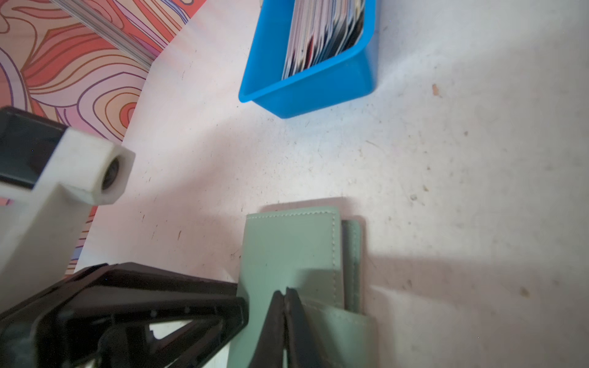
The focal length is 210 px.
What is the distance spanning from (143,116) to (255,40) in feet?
1.529

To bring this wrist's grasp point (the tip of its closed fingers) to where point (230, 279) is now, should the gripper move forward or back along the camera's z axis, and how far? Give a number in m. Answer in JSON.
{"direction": "forward", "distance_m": 0.062}

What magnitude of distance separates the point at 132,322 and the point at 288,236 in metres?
0.080

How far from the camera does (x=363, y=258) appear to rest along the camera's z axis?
104mm

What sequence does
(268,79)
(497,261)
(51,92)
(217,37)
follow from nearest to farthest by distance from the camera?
(497,261) → (268,79) → (217,37) → (51,92)

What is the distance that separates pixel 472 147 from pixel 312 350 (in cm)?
10.1

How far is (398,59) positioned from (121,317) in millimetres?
192

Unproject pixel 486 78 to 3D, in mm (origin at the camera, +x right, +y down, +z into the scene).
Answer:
(94, -45, 94)

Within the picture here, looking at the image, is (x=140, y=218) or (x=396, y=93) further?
(x=140, y=218)

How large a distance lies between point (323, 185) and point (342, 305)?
0.063 meters

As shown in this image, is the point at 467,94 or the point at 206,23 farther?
the point at 206,23

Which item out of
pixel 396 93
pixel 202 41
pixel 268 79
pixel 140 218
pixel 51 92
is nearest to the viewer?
pixel 396 93

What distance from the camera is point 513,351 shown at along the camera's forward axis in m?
0.068

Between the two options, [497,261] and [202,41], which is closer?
[497,261]

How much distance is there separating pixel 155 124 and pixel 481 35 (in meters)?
0.480

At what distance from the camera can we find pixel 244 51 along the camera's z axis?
0.263 meters

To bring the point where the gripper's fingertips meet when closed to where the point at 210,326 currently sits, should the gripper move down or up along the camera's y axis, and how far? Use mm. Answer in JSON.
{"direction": "down", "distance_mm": 34}

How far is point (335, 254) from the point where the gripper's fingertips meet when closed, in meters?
0.032

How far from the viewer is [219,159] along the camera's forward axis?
21.9cm

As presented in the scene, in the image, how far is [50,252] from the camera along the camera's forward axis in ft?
0.334

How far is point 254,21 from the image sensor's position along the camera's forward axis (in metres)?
0.274

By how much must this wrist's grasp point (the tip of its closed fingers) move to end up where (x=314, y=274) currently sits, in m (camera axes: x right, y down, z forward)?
(0.017, -0.009, 0.006)

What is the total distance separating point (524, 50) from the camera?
0.293 feet

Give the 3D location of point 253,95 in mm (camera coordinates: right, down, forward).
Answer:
(-19, -56, 139)

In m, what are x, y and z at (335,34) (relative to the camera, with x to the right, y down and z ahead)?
(0.029, -0.078, 0.115)

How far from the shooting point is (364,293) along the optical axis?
0.100m

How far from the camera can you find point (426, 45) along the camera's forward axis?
0.116 m
